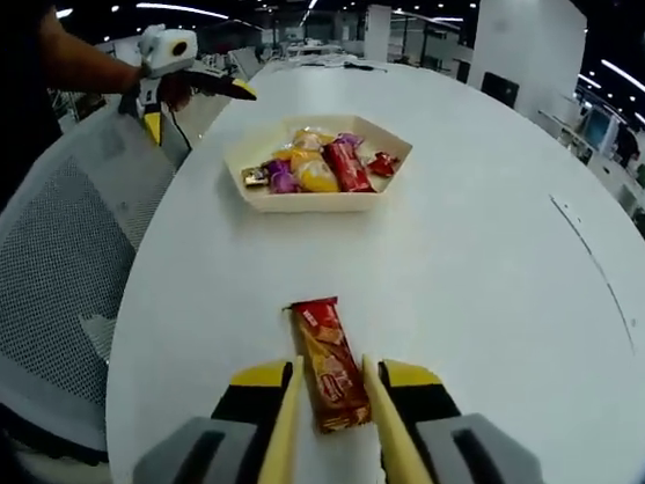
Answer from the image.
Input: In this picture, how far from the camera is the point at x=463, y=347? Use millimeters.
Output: about 135 mm
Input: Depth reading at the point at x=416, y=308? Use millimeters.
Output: about 159 mm
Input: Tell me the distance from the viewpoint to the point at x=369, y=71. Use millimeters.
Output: about 918 mm
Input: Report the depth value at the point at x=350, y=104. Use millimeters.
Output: about 473 mm
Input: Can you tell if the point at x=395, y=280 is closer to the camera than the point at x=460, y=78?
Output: yep
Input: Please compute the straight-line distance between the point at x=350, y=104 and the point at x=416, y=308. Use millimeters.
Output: about 469 mm
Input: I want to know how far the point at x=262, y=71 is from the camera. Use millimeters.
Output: about 994 mm
